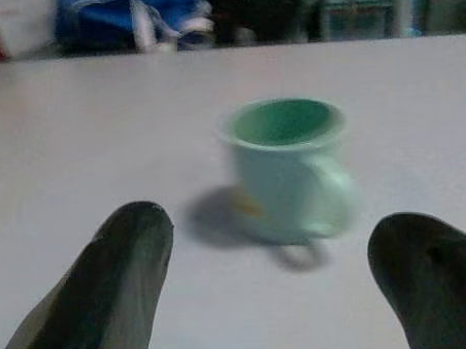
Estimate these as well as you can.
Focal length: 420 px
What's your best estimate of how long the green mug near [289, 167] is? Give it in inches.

roughly 4.2 inches

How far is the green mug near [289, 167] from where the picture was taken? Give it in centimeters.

roughly 25.1 centimeters

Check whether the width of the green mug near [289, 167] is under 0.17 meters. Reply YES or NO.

YES

